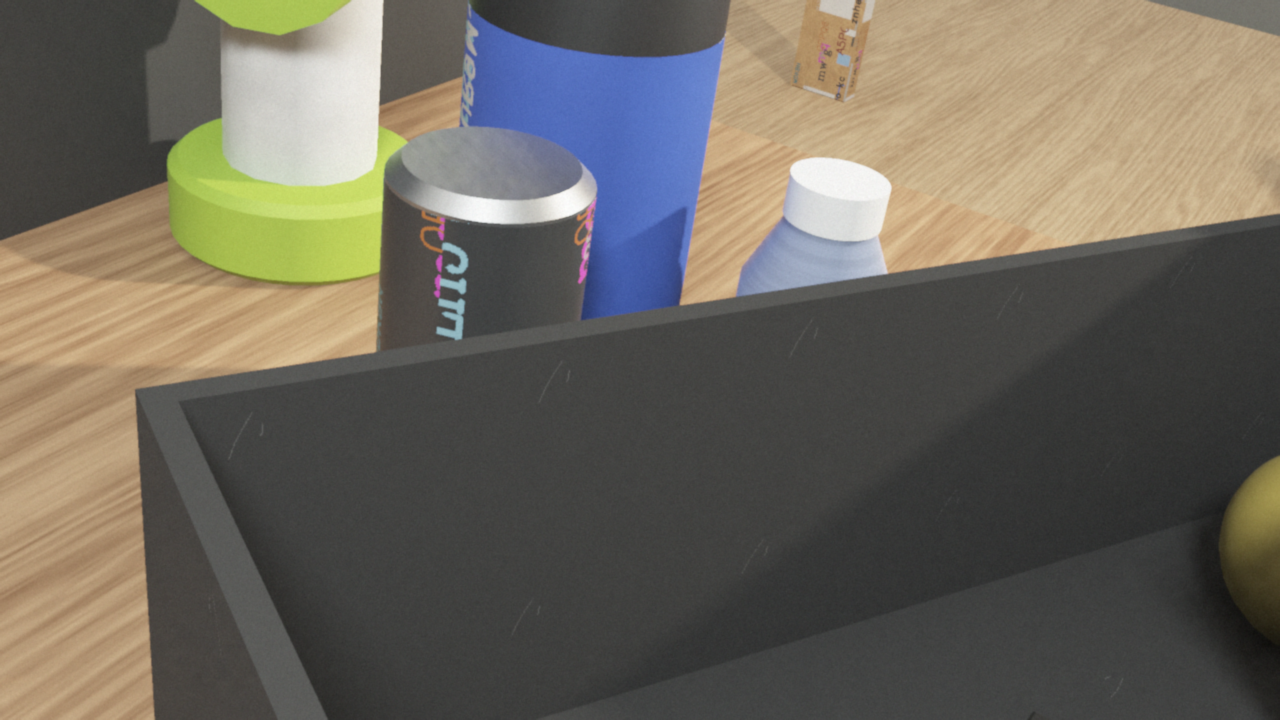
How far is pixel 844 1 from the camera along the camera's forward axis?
10.670 ft

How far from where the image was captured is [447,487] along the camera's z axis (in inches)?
12.20

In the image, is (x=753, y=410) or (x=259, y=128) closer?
(x=753, y=410)

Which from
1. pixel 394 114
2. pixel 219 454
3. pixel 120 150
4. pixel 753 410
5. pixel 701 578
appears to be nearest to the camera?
pixel 219 454

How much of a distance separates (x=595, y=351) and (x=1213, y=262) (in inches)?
8.19

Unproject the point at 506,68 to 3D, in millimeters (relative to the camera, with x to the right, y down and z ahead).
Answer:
(-37, -81, 389)

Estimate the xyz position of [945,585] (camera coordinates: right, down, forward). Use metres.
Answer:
(0.094, 0.070, 0.431)

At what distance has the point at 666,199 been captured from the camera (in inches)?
16.20

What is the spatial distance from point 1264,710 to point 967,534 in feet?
0.322

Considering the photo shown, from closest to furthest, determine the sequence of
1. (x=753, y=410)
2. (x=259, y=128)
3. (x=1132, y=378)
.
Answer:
(x=753, y=410)
(x=1132, y=378)
(x=259, y=128)

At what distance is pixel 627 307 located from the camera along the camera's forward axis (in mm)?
424

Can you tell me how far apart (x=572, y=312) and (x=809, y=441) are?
0.070 metres

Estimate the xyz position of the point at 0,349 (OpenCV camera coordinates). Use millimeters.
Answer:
(-222, -4, 486)

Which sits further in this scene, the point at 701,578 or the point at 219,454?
the point at 701,578

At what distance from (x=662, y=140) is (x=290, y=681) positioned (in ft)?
0.748

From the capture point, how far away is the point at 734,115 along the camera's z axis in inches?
125.14

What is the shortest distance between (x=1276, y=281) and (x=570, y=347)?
0.250 metres

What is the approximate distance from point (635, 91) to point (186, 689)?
20.0cm

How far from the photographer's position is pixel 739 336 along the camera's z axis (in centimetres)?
33.1

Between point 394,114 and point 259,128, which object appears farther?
point 394,114

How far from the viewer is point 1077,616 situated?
0.434 m

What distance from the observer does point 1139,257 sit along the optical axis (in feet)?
1.291

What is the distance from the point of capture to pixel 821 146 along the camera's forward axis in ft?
10.120
